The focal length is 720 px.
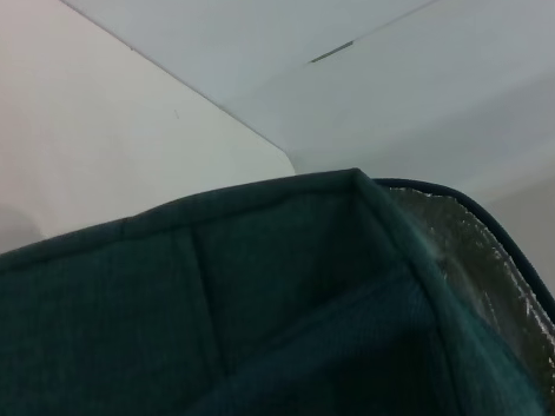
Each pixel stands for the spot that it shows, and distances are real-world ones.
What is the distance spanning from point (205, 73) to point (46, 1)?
0.186m

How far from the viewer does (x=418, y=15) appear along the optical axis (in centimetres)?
62.9

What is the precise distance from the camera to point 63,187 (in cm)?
39.8

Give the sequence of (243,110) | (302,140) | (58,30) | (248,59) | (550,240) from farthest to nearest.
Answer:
1. (550,240)
2. (302,140)
3. (243,110)
4. (248,59)
5. (58,30)

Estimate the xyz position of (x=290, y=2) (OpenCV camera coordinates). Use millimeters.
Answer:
(10, -159, 553)

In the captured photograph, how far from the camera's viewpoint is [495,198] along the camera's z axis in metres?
1.420

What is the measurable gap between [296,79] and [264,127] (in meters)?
0.111

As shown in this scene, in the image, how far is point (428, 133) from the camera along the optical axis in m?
0.945

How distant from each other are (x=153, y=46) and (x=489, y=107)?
510 millimetres

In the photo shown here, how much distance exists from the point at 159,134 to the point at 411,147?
20.05 inches

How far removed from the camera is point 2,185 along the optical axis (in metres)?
0.351

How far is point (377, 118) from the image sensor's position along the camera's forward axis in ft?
2.764

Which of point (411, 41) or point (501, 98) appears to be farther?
point (501, 98)

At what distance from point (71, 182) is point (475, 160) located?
0.854 metres

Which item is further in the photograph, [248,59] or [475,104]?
[475,104]

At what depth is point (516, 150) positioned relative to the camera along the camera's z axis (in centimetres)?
115.1

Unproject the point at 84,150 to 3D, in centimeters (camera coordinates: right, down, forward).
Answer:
(-11.6, -3.5, 43.6)

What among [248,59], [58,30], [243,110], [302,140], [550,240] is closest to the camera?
[58,30]

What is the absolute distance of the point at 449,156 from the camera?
42.07 inches

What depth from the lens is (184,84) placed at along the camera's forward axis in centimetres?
63.9

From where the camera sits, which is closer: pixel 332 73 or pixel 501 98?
pixel 332 73

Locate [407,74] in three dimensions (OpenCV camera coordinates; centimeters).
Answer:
(13.6, -14.0, 74.6)

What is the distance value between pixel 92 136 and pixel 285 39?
0.719 ft
